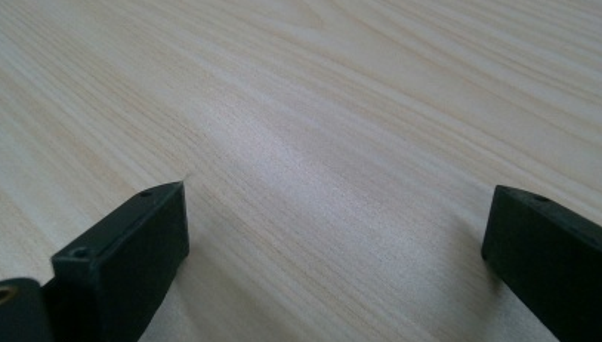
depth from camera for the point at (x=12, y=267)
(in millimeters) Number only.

96

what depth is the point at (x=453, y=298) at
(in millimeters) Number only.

91

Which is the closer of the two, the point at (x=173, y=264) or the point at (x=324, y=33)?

point at (x=173, y=264)

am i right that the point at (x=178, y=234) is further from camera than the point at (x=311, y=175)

no

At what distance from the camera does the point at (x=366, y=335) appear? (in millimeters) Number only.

87

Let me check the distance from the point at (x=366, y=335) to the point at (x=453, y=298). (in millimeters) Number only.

27

